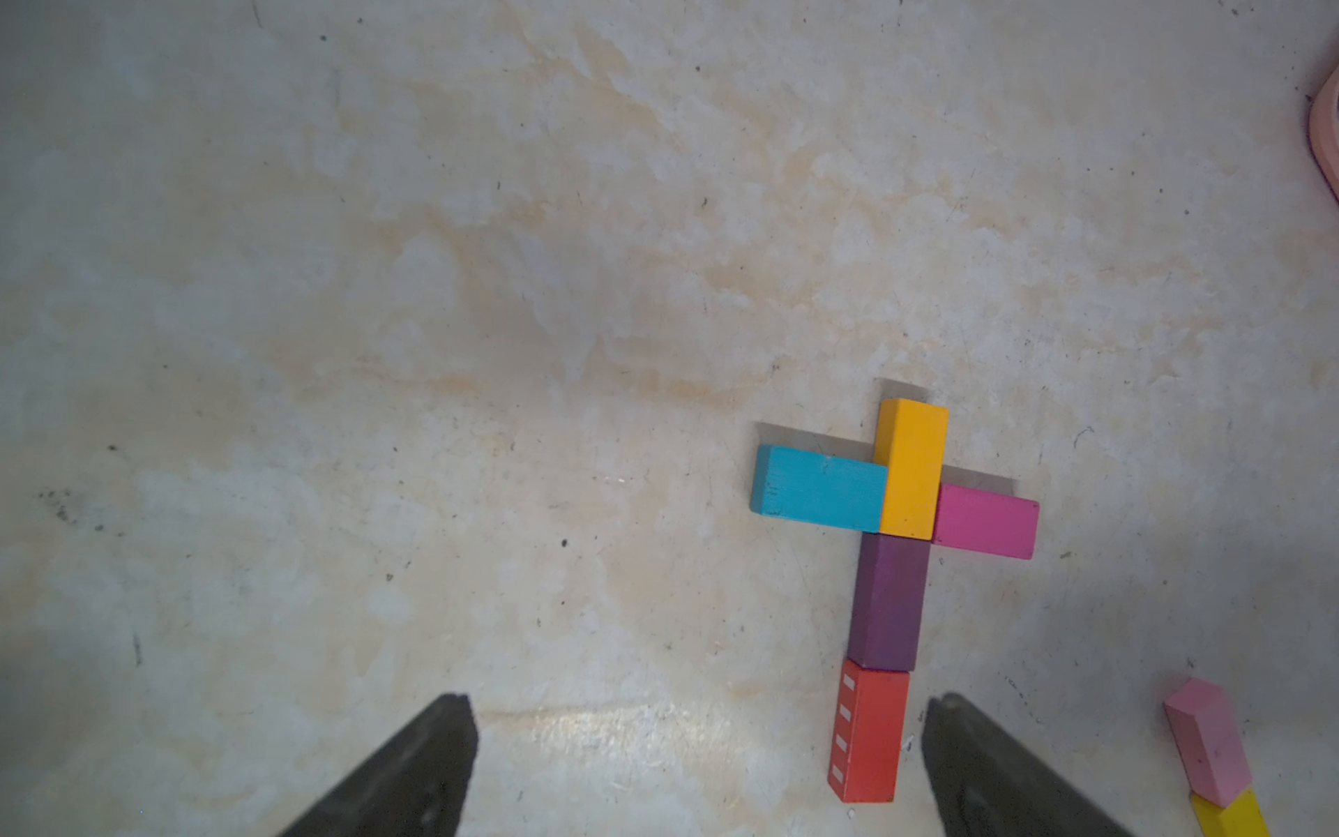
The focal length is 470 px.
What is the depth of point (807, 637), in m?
0.223
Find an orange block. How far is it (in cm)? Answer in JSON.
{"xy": [912, 468], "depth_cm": 21.9}
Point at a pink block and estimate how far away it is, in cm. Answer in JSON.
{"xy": [1208, 740], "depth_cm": 26.4}
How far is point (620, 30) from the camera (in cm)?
20.2
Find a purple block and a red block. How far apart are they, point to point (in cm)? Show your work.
Purple block: at (890, 602), depth: about 21.8 cm
Red block: at (869, 731), depth: about 21.5 cm
Offset in the image plane: about 5.6 cm
Depth offset = 21.8 - 21.5 = 0.3 cm
Distance = sqrt(offset in the image plane^2 + depth offset^2) = sqrt(5.6^2 + 0.3^2) = 5.6 cm
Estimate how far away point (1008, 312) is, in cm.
24.9
